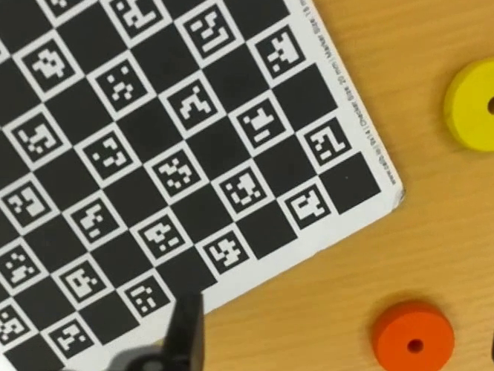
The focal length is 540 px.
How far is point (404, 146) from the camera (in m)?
0.23
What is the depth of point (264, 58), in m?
0.21
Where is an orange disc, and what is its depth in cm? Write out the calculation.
Pixel: (413, 334)
Edges: (372, 340), (454, 340)
Apparent size = 454 - 372 = 82 px
Real size: about 3.7 cm
Distance from the camera = focal length * real size / apparent size = 540 * 3.7 / 82 = 24.4 cm
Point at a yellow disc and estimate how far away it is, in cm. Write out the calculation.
Pixel: (492, 98)
Edges: (492, 58), (492, 151)
Apparent size = 151 - 58 = 93 px
Real size: about 3.6 cm
Distance from the camera = focal length * real size / apparent size = 540 * 3.6 / 93 = 20.9 cm
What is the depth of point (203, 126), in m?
0.22
